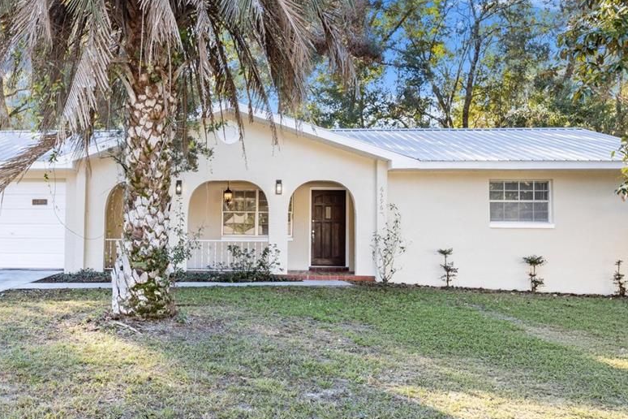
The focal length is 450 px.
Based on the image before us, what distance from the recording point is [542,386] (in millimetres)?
4375

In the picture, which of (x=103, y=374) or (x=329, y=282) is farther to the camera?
(x=329, y=282)

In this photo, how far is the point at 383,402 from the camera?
3.78 metres

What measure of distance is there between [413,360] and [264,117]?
6.83m

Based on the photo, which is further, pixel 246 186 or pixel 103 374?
pixel 246 186

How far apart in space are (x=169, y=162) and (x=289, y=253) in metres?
6.68

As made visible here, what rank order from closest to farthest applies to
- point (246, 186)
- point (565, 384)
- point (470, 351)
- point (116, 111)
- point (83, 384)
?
point (83, 384)
point (565, 384)
point (470, 351)
point (116, 111)
point (246, 186)

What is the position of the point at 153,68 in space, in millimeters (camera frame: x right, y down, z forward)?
(-2100, -1835, 5764)

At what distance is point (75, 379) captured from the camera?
12.8ft

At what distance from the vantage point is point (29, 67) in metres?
5.29

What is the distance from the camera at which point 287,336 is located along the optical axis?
5.75 m

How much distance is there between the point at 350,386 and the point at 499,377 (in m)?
1.63

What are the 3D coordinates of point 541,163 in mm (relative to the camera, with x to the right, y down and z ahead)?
(5059, -1015, 10287)

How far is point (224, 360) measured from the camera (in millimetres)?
4629

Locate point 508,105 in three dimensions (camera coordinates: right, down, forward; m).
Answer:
(8.93, -4.80, 21.26)

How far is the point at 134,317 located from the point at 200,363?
1794 millimetres

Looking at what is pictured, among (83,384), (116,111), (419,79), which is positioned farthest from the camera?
(419,79)

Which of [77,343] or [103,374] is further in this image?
[77,343]

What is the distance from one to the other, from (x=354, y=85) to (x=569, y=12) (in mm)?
14858

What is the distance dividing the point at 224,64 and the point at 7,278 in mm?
7228

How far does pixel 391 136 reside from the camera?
13.4 meters

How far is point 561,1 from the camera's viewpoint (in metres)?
19.3

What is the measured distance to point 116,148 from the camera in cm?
946
